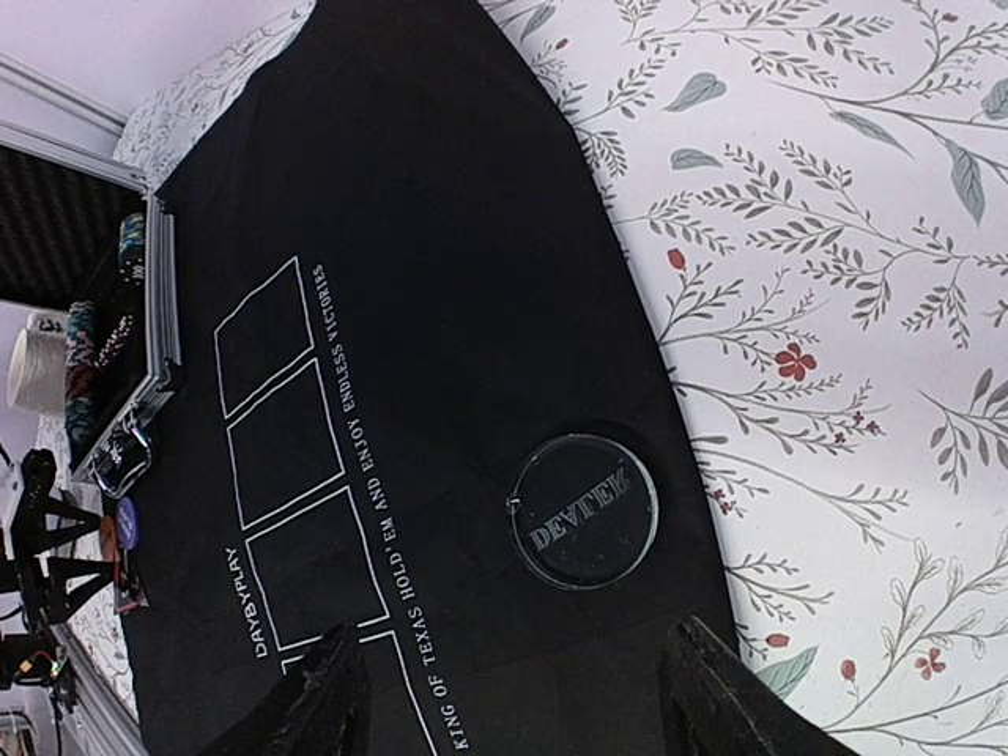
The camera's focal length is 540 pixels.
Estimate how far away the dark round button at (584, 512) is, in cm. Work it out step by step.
Actual size ≈ 6.0 cm
Edge pixels: (560, 439), (608, 584)
Size in pixels = √((608 - 560)² + (584 - 439)²) = 153 px
Depth = focal length × actual size / size in pixels = 540 × 6.0 / 153 = 21.2 cm
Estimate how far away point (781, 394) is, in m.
0.179
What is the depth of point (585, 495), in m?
0.201
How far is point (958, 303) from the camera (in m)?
0.151
